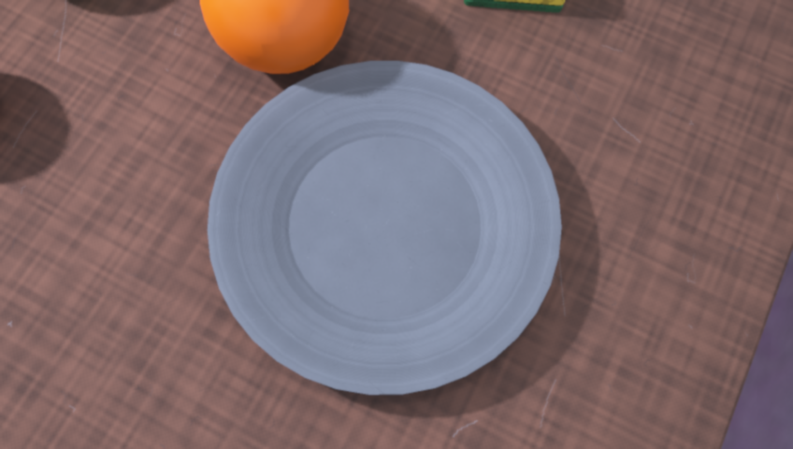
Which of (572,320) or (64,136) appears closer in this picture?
(572,320)

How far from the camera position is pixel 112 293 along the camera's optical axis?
1.146 feet

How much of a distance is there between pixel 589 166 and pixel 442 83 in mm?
90

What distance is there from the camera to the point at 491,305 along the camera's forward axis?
1.100 ft

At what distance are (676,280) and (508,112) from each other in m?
0.120

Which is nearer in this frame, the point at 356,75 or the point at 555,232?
the point at 555,232

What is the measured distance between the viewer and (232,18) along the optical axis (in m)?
0.335

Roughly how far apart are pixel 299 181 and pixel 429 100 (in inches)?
3.18

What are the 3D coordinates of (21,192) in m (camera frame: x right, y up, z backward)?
(-0.197, 0.017, -0.367)

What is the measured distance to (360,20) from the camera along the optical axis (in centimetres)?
40.2

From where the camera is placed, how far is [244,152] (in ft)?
1.168

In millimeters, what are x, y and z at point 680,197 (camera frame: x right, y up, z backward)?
(149, 14, -367)

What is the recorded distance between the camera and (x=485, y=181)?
0.361 metres

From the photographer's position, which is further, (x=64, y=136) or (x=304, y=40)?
(x=64, y=136)

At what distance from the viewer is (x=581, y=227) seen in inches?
14.23

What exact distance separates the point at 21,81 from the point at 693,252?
0.374m

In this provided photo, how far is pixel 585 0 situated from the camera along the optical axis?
407 mm
